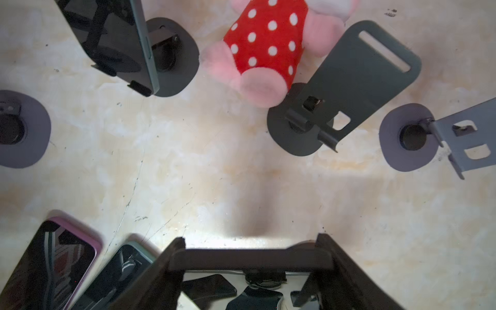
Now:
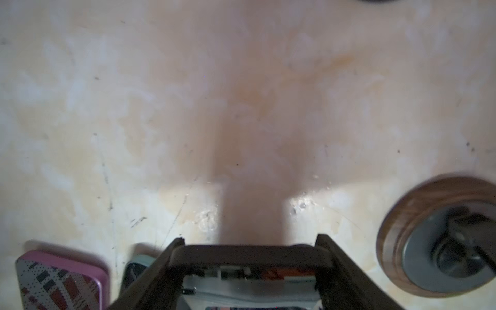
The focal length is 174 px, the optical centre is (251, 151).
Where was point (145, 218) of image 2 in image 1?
[146, 217]
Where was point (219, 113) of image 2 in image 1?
[213, 174]
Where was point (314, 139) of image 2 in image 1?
[255, 202]
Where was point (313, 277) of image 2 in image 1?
moved
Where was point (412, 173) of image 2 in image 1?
[297, 235]
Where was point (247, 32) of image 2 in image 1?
[237, 145]
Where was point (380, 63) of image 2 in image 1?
[290, 178]
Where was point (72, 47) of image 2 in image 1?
[152, 119]
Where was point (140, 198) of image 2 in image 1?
[149, 205]
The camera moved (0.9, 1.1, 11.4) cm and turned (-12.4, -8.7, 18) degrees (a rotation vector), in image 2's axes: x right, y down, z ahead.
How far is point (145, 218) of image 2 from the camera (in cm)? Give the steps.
Same point in image 1: (146, 217)
Lens distortion: small
With the camera's turn undone = (146, 217) rotated by (12.4, 8.7, -18) degrees = (201, 195)
Disparity in x = 201 - 145 = 56 px
Pixels from centre = 201 - 251 = -50 px
Depth = (focal length * move right - pixels from centre * move ahead) / disparity = (174 * 0.9 - (-50) * 11.4) / 56 = (156.6 - (-570)) / 56 = 726.6 / 56 = 13.0 cm
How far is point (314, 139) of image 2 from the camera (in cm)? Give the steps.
Same point in image 1: (255, 202)
Lens distortion: small
With the camera's turn undone = (255, 202) rotated by (12.4, 8.7, -18) degrees = (290, 156)
Disparity in x = 290 - 314 = -24 px
Pixels from centre = 290 - 251 = 39 px
Depth = (focal length * move right - pixels from centre * move ahead) / disparity = (174 * 0.9 - 39 * 11.4) / (-24) = (156.6 - 444.6) / (-24) = -288 / (-24) = 12.0 cm
